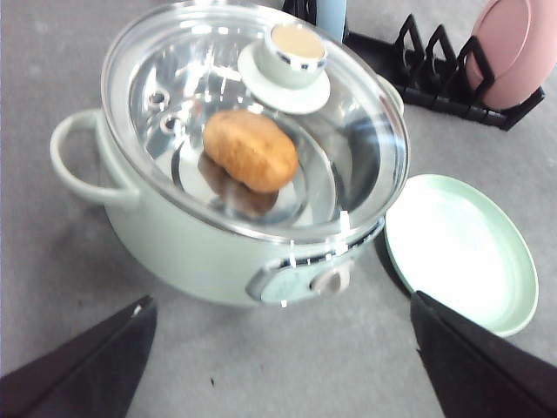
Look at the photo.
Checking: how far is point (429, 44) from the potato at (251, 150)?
roughly 46.1 centimeters
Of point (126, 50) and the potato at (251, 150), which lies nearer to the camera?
point (126, 50)
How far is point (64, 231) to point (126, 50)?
roughly 16.8 centimeters
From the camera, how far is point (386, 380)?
roughly 37.4 centimeters
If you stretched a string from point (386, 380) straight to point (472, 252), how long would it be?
roughly 21.7 centimeters
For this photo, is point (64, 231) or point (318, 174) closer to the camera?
point (64, 231)
